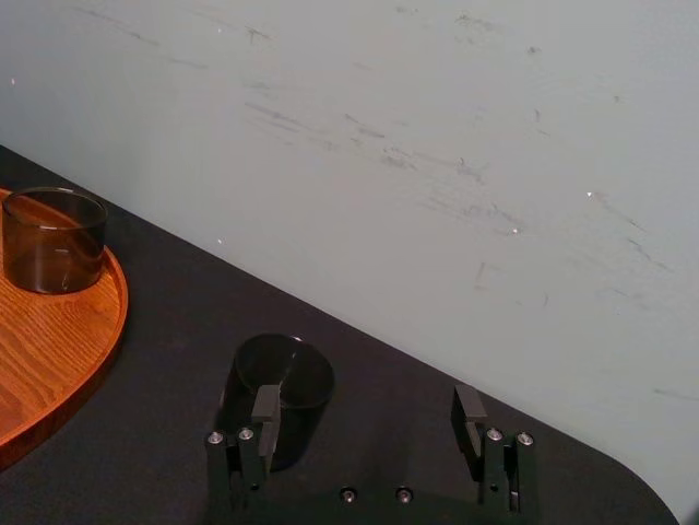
What's the distance to pixel (459, 509) from the camera position? 12 centimeters.
What's the distance to pixel (211, 94) from the camera position? 43 centimeters.
What's the distance to pixel (417, 420) from the camera position? 36 centimeters.
